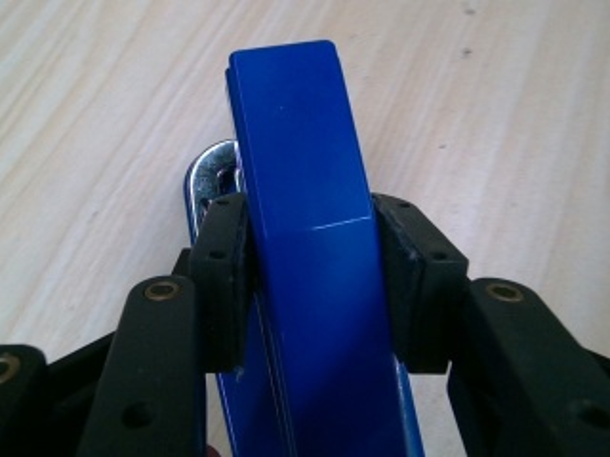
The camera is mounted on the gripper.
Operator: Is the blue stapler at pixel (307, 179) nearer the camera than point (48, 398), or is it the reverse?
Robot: point (48, 398)
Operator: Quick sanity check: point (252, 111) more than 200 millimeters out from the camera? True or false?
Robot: false
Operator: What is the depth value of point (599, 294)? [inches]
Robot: 5.6
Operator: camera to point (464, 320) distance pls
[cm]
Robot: 7.5
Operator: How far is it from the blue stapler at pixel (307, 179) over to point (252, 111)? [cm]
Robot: 1.8
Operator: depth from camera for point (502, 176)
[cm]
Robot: 15.1
